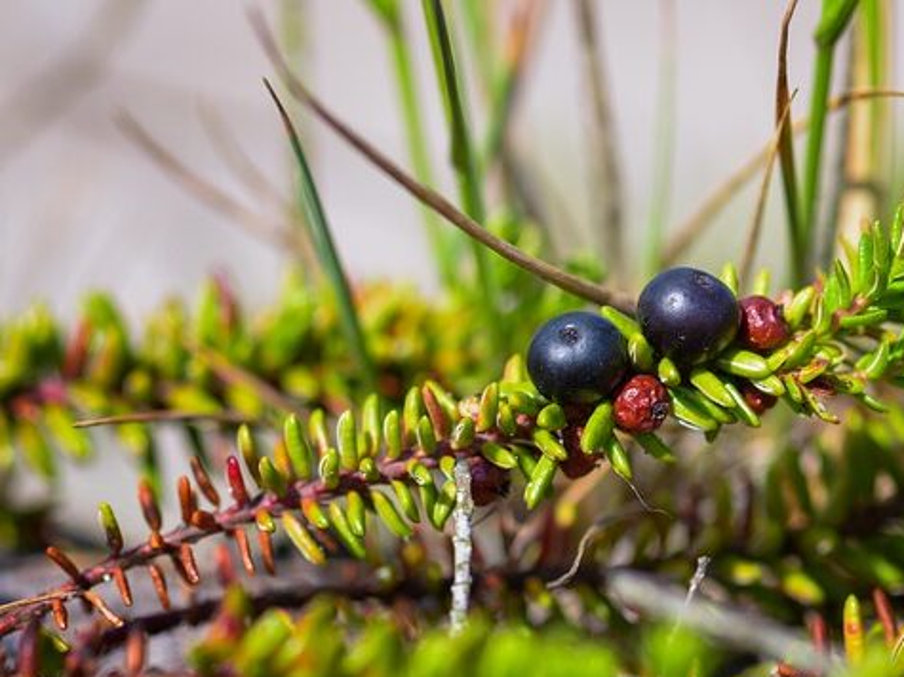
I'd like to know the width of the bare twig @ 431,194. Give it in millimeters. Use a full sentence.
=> To grasp the bare twig @ 431,194, the gripper must open about 1 mm.
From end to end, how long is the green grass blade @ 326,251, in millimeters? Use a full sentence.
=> The physical length of the green grass blade @ 326,251 comes to roughly 28 mm.
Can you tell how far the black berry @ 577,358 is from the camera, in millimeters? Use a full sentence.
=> The black berry @ 577,358 has a depth from the camera of 129 mm.
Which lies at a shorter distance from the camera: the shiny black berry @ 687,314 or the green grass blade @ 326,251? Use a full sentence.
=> In the comparison between the shiny black berry @ 687,314 and the green grass blade @ 326,251, the closer to the camera is the shiny black berry.
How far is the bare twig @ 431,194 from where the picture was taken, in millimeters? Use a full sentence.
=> Measured from the camera, the bare twig @ 431,194 is 144 mm away.
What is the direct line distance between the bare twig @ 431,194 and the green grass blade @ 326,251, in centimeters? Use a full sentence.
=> Taking depth into account, the bare twig @ 431,194 and the green grass blade @ 326,251 are 1.5 cm apart.
